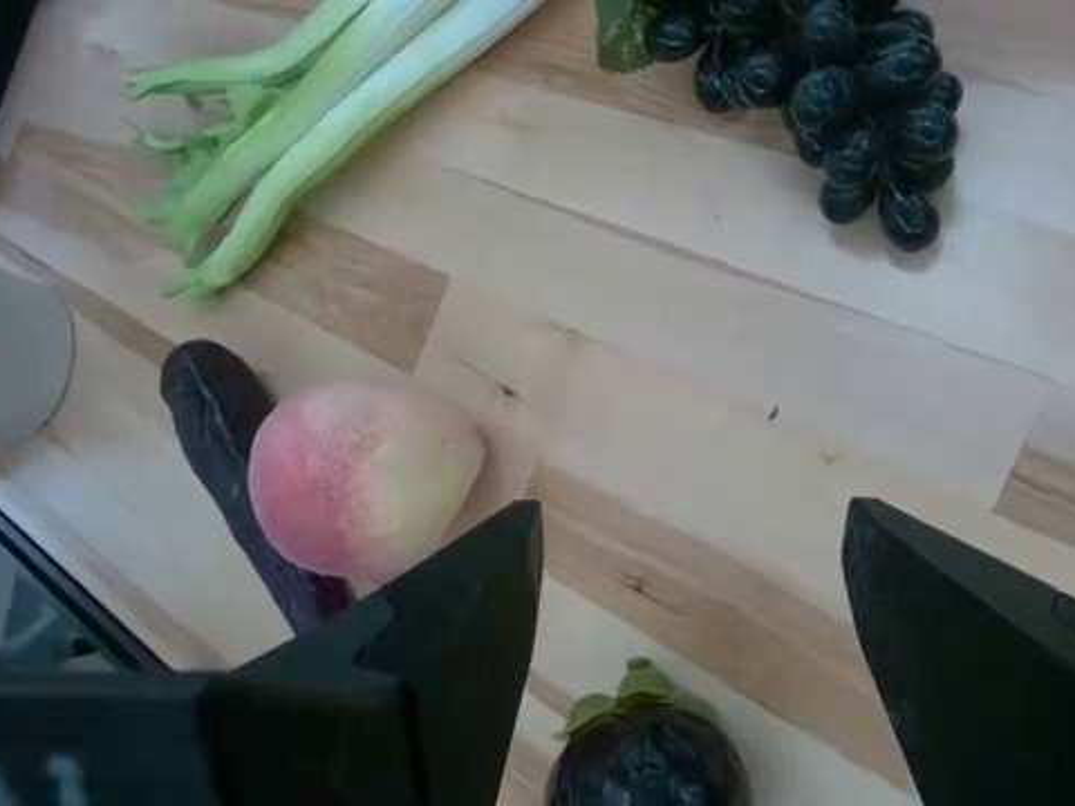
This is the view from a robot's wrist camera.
Ignore everything else; how wide is the dark round fruit at pixel (905, 211)? Report lengths in cm.
Answer: 2 cm.
Okay, the aubergine at pixel (648, 757) versus the long green-white leek at pixel (274, 66): which one's closer to the camera?
Answer: The aubergine.
